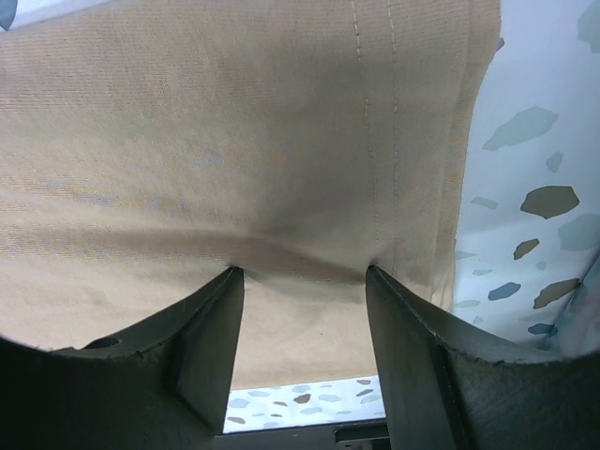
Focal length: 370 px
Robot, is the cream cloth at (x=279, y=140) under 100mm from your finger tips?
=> yes
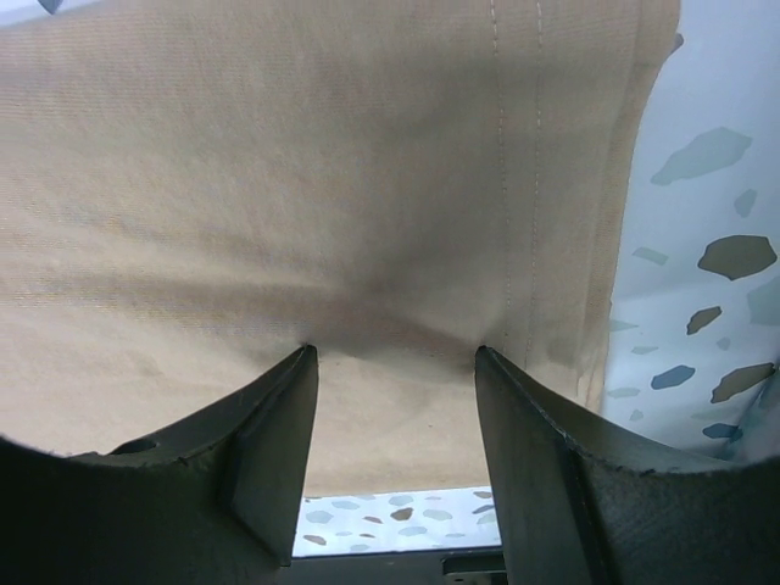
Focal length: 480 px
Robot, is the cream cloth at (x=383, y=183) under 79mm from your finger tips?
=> yes
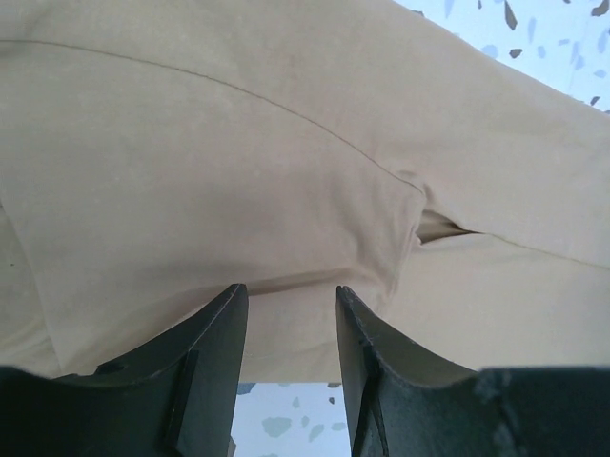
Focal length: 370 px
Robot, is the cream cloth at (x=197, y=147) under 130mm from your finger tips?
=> yes
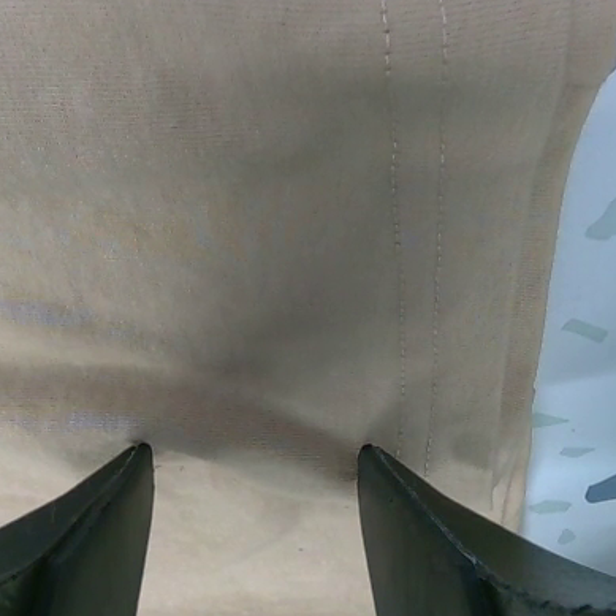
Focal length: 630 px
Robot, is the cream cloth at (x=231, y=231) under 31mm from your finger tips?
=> no
